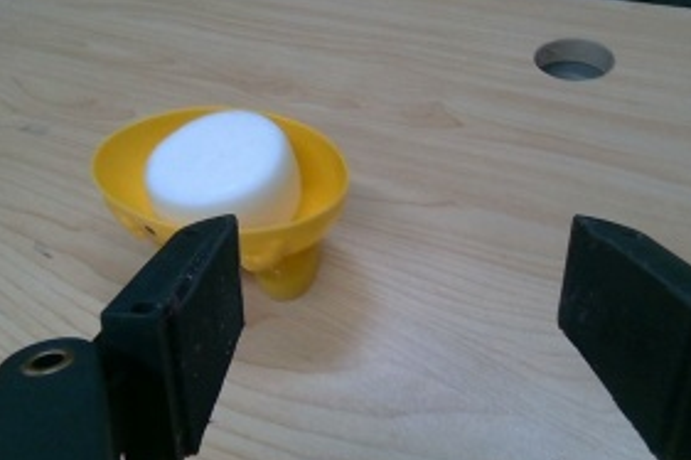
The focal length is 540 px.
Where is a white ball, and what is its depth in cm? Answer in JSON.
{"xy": [222, 163], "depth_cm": 22.4}
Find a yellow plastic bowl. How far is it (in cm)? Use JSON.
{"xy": [281, 247], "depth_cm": 21.5}
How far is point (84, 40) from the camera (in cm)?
44.8
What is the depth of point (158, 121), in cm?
26.5
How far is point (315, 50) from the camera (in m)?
0.394
